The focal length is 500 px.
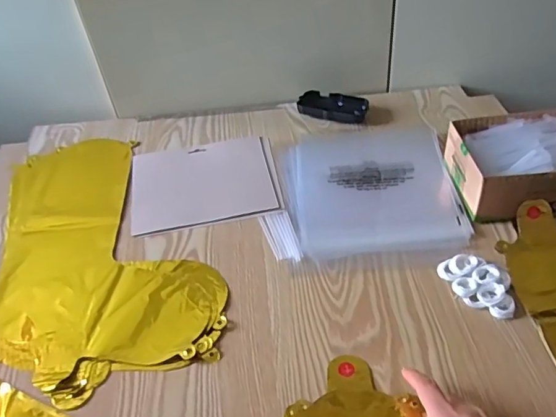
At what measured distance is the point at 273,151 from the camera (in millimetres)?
744

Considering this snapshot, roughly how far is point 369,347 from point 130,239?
0.329 m

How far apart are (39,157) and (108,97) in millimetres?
146

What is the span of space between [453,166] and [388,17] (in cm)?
28.3

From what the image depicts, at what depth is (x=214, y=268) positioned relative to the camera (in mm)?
590

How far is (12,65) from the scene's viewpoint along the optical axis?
0.818m

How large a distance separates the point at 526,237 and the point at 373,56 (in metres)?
0.407

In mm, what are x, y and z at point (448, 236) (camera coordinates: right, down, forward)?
(205, 33, 592)

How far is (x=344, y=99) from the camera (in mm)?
802

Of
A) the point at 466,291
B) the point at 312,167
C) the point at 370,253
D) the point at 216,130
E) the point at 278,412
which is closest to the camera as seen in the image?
the point at 278,412

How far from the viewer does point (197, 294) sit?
0.563 m

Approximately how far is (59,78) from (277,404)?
642 millimetres

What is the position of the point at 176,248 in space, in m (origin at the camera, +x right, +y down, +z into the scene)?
(-0.126, 0.050, 0.619)

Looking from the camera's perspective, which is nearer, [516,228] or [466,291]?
[466,291]

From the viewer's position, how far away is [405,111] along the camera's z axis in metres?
0.804

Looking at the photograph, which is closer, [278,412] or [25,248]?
[278,412]

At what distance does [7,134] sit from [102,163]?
26.1 cm

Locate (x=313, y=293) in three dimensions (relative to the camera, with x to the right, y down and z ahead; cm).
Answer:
(3.9, 9.5, 55.3)

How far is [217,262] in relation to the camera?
598 mm

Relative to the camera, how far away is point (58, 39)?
0.777 meters

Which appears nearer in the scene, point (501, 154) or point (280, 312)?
point (280, 312)

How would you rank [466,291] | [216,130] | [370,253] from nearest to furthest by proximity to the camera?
[466,291], [370,253], [216,130]

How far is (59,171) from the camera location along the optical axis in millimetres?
752
